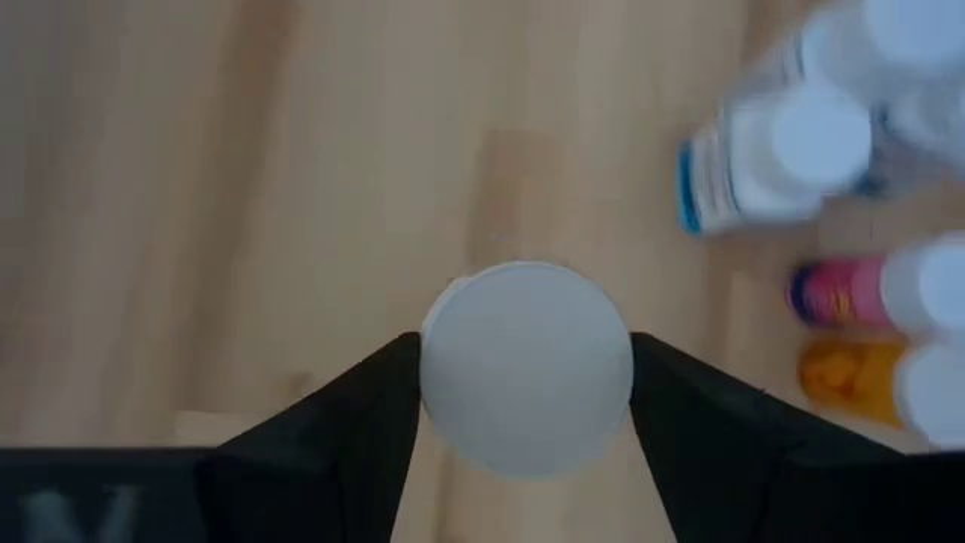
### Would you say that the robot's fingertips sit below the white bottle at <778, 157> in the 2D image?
Yes

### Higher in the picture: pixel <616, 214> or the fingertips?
Pixel <616, 214>

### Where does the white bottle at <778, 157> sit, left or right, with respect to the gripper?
Right

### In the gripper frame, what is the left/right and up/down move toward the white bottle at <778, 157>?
Right 9.9 centimetres, up 3.5 centimetres

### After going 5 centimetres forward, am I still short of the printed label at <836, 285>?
Yes

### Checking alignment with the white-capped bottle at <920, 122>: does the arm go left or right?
Right

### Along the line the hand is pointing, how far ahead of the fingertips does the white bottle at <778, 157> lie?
8.9 centimetres

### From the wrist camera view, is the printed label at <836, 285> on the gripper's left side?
No

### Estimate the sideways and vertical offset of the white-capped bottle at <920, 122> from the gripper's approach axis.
Right 17.2 centimetres, up 4.6 centimetres

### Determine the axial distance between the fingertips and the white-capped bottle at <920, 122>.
11.6 centimetres

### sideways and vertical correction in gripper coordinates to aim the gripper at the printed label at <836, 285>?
Right 15.7 centimetres, down 2.8 centimetres

